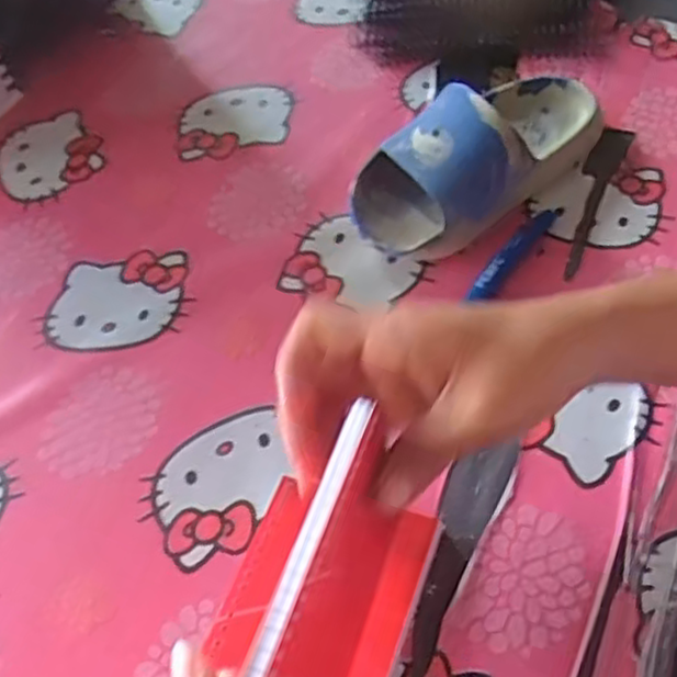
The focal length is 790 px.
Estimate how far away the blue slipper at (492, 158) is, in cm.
47.5
